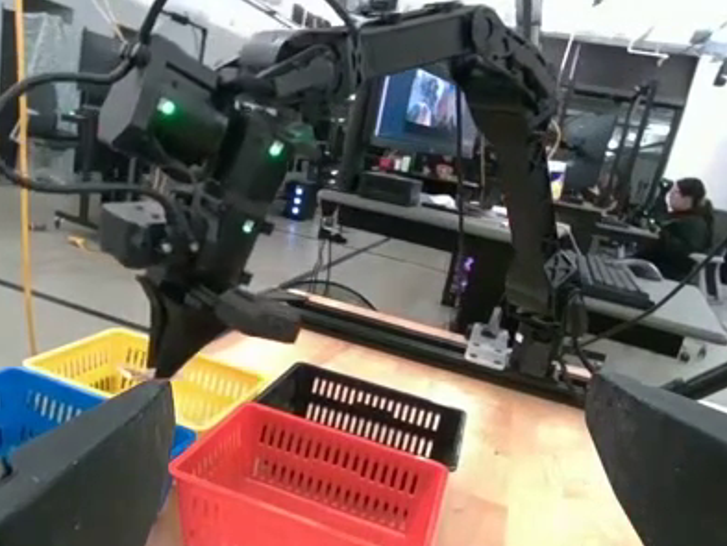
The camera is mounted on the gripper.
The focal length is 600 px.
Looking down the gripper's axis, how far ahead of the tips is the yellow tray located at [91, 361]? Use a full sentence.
Depth-wise, along the approach, the yellow tray located at [91, 361] lies in front of the fingers by 34.9 cm.
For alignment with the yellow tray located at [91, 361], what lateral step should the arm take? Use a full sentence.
The off-center distance of the yellow tray located at [91, 361] from the gripper centerline is 20.2 cm left.
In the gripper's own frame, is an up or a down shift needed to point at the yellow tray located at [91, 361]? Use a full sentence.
For pointing at the yellow tray located at [91, 361], the required vertical shift in the tool frame is down.
